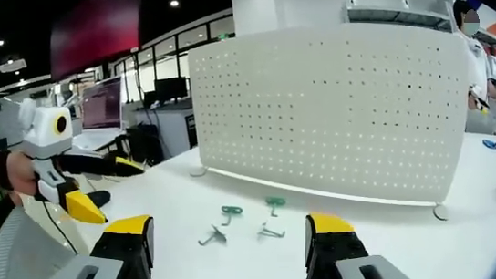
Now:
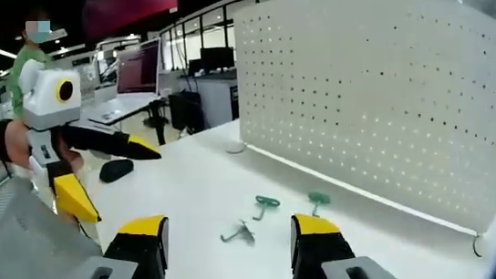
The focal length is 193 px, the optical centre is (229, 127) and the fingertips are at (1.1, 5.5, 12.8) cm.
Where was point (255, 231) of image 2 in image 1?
[227, 233]
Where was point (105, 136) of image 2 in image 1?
[96, 160]
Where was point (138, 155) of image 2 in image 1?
[126, 172]
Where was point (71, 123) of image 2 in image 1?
[66, 152]
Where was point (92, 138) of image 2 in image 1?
[85, 162]
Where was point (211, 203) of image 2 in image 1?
[184, 218]
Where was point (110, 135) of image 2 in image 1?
[101, 158]
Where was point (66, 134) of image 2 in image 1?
[61, 162]
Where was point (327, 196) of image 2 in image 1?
[282, 199]
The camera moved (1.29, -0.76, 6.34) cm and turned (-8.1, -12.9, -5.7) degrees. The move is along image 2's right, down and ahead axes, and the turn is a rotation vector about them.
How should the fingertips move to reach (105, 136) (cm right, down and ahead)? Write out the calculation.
Match in image 1: (96, 160)
Lens distortion: too large to triangulate
Depth by eye ≈ 20.6 cm
Right of the camera ≈ -15.6 cm
Down from the camera ≈ 1.1 cm
From the fingertips = (right, down, depth) − fingertips = (-15.6, 1.1, 20.6) − (1.1, 5.5, 12.8) = (-16.7, -4.4, 7.8) cm
Between the fingers? no
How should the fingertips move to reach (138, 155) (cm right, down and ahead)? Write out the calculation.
Match in image 1: (126, 172)
Lens distortion: too large to triangulate
Depth by eye ≈ 22.3 cm
Right of the camera ≈ -11.5 cm
Down from the camera ≈ 3.5 cm
From the fingertips = (right, down, depth) − fingertips = (-11.5, 3.5, 22.3) − (1.1, 5.5, 12.8) = (-12.6, -2.0, 9.5) cm
Between the fingers? no
